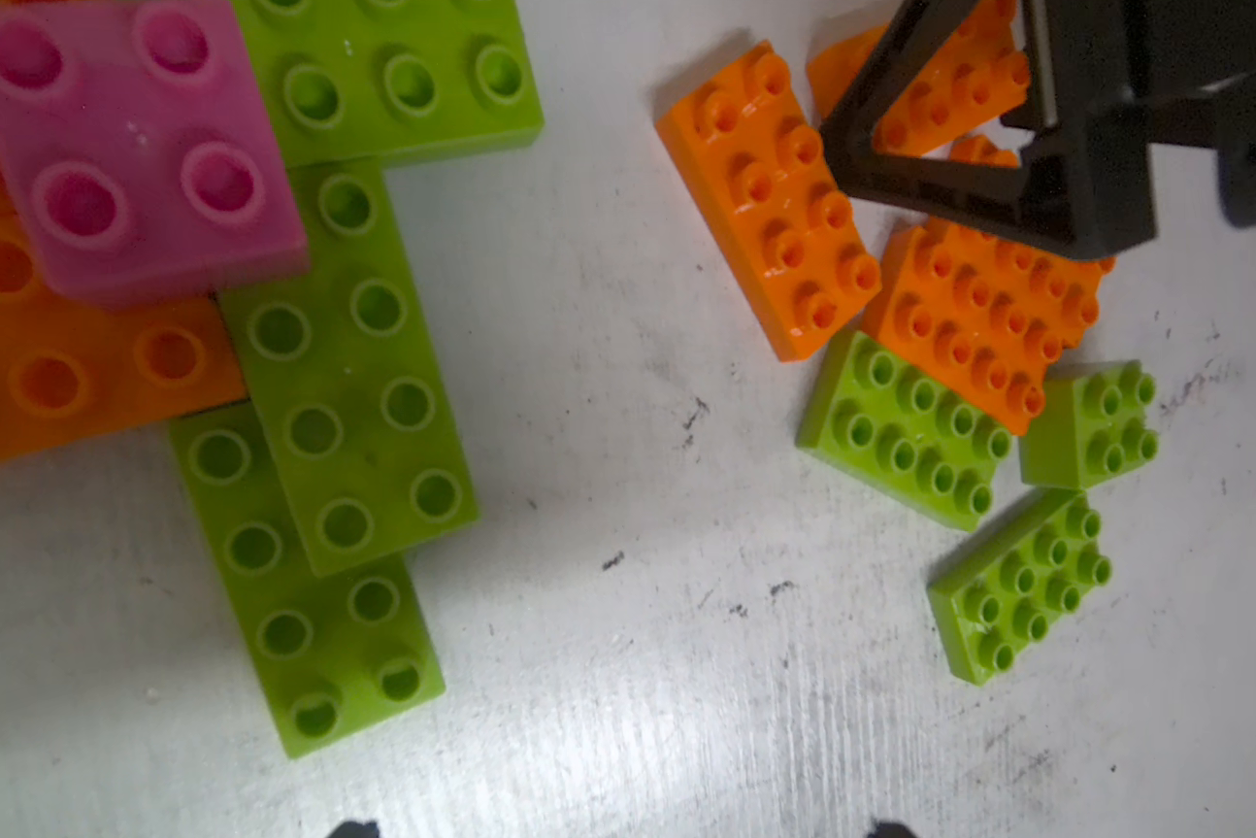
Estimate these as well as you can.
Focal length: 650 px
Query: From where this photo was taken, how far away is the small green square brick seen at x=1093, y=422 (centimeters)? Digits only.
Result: 19.4
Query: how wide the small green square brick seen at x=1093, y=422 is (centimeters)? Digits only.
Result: 3.4
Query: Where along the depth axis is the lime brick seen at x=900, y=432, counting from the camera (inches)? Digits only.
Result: 7.0
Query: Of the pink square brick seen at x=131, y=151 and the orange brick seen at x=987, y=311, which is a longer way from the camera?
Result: orange brick
